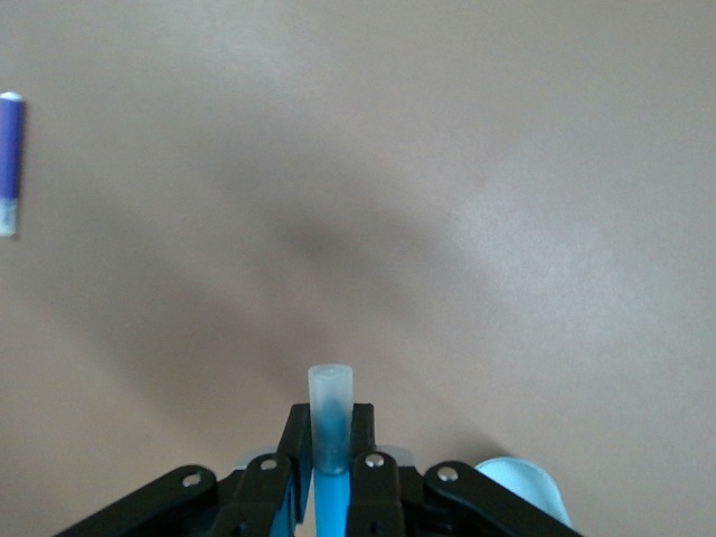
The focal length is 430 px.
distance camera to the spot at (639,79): 0.308 m
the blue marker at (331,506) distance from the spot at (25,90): 0.468 m
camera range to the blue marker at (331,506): 0.147 m
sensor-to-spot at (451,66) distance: 0.331 m
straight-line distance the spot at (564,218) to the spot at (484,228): 0.058 m
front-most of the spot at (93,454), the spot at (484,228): the spot at (484,228)
